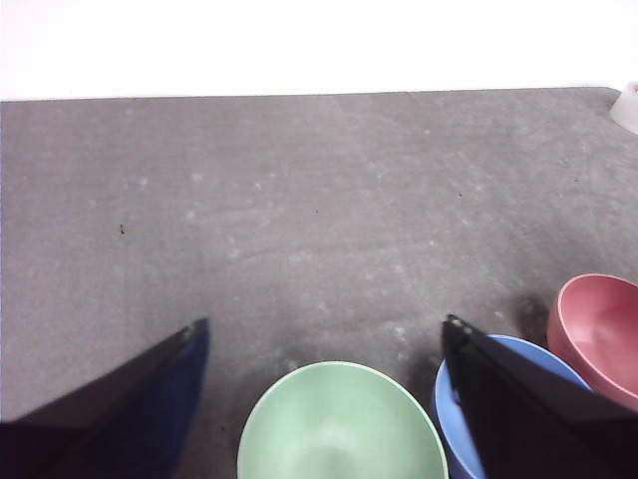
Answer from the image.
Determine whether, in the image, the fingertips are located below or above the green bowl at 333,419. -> above
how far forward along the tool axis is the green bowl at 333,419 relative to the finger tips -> 199 millimetres
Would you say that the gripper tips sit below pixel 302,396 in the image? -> no
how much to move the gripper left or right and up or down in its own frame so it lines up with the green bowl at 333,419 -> right 6 millimetres and down 211 millimetres
